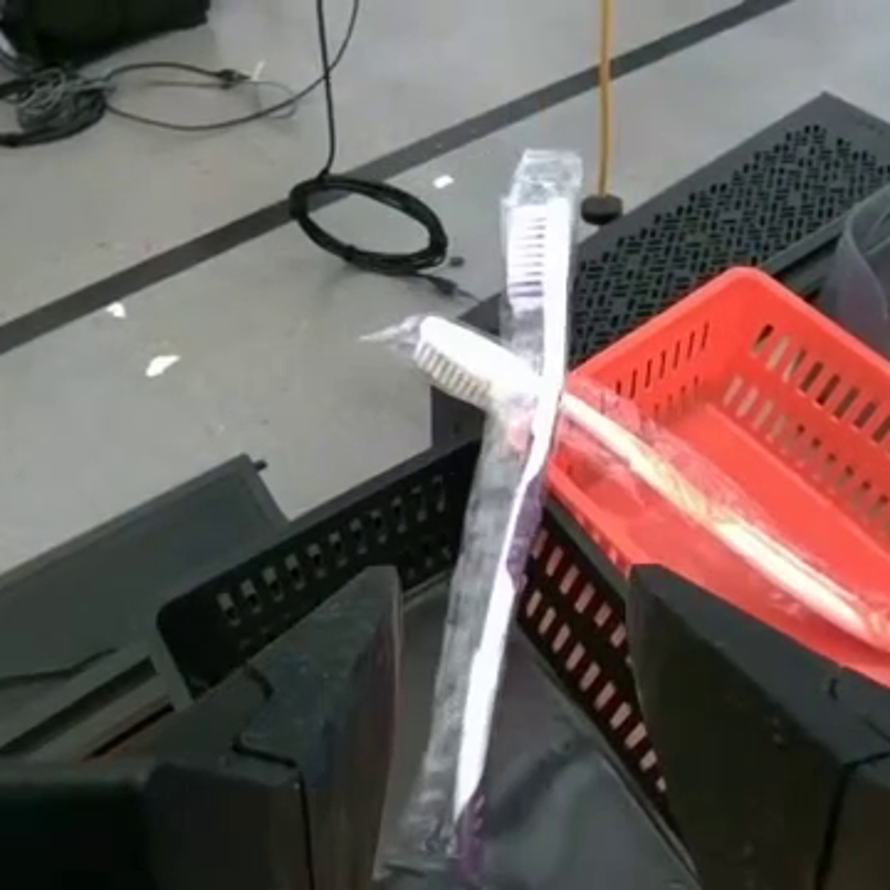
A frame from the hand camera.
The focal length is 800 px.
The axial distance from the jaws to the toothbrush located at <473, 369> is 4.8 in.
